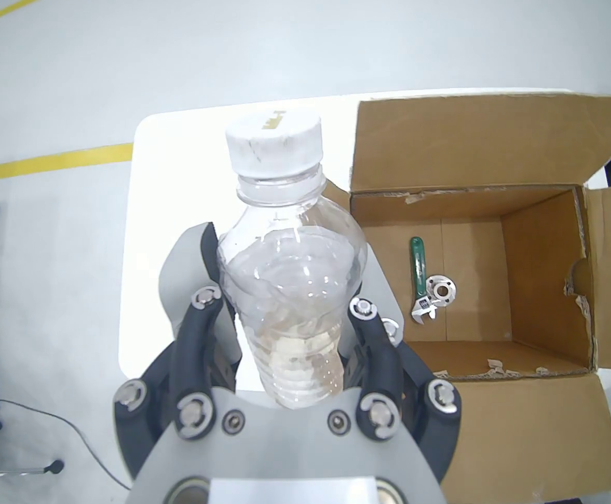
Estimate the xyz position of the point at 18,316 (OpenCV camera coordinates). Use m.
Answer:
(-1.536, 0.352, 1.135)

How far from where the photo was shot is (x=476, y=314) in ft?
1.472

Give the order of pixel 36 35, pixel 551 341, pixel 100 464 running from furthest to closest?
pixel 36 35 → pixel 100 464 → pixel 551 341

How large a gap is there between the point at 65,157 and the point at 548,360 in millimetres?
1991

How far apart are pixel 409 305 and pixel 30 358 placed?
179.4cm

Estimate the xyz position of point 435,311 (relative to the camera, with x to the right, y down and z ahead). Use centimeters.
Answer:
(23.4, 10.7, 45.8)

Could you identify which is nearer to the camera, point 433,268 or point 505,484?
point 505,484

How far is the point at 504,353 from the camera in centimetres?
37.2

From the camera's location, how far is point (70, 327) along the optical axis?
111.3 cm

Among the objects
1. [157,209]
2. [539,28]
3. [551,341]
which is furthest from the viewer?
[539,28]

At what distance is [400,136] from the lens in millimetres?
254

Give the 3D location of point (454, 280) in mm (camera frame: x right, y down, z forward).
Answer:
(269, 51, 459)

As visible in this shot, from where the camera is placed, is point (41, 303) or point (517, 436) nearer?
point (517, 436)

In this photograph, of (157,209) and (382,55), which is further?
(382,55)

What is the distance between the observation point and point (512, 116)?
0.231 m

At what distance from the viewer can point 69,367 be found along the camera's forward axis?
1091 millimetres

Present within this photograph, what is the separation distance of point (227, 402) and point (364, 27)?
1.673 m

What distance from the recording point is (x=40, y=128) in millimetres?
1243

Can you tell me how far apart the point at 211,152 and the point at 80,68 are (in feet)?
5.292

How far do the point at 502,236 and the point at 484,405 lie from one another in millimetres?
317

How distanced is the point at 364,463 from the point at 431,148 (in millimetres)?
291

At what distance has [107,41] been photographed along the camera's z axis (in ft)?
4.172

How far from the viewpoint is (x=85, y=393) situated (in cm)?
107.5
